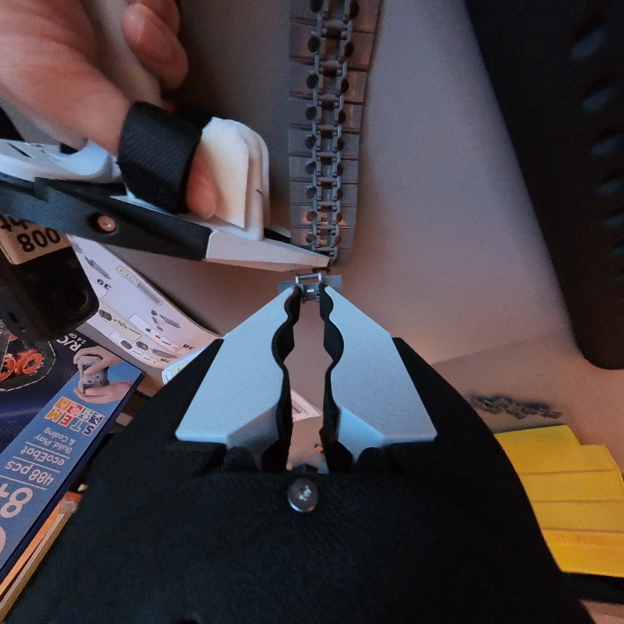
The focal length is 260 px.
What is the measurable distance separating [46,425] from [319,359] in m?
0.283

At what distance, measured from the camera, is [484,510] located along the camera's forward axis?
51mm

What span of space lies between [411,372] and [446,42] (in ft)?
0.484

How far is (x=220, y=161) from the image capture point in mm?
108

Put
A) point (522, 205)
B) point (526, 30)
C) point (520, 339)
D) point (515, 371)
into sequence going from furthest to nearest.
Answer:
1. point (515, 371)
2. point (520, 339)
3. point (522, 205)
4. point (526, 30)

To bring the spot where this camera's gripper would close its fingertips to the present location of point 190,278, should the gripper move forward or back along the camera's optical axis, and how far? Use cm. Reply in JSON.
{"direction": "forward", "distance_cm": 8.1}

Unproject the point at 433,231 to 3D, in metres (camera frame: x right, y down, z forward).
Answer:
(0.082, -0.054, 0.177)

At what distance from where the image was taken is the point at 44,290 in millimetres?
145

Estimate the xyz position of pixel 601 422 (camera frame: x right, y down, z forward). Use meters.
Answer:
(0.323, 0.123, 0.293)

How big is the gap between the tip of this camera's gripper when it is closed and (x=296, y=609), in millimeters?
128

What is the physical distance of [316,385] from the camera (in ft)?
1.065

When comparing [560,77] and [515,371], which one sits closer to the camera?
[560,77]

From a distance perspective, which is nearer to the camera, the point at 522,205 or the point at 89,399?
the point at 522,205

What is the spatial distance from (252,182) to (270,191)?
61 millimetres

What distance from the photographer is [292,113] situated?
5.19 inches

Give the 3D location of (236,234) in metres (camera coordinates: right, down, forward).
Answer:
(-0.035, -0.036, 0.120)

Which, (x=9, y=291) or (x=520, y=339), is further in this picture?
(x=520, y=339)

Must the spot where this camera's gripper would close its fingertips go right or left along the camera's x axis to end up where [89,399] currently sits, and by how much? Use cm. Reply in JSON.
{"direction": "left", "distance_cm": 25.4}

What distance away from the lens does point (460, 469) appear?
5.7 centimetres

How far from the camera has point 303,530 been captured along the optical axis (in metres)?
0.046

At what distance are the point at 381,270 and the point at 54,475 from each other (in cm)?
36.6

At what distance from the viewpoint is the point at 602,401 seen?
0.881 ft

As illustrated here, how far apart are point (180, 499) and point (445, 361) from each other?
0.870 feet

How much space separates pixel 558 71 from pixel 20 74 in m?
0.188

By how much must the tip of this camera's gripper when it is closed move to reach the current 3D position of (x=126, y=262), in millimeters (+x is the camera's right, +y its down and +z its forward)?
(-164, -30, 79)

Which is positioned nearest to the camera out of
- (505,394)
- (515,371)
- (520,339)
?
(520,339)

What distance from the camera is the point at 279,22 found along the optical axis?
0.120 metres
